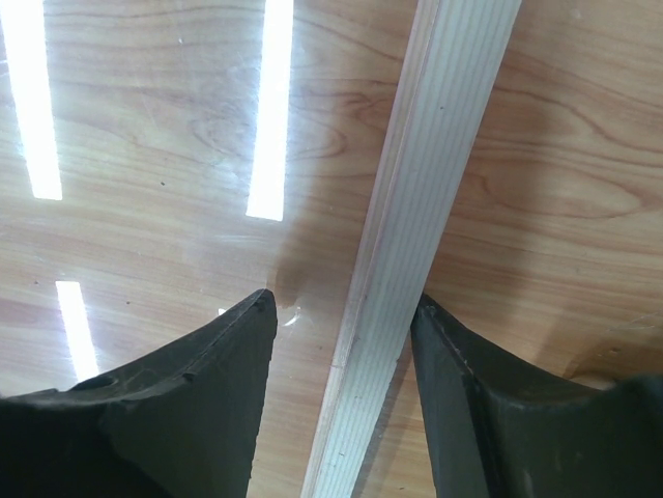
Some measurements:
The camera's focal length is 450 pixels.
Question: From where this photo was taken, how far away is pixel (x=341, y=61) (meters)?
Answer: 0.115 m, roughly.

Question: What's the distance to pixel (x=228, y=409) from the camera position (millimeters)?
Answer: Depth: 95 mm.

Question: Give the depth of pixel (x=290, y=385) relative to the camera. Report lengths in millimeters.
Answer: Roughly 180 mm from the viewpoint.

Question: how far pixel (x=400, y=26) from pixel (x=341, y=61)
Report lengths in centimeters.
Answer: Looks like 1.7 cm.

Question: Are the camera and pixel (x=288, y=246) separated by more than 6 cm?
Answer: Yes

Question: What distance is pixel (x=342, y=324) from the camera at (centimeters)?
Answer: The depth is 15.9 cm.

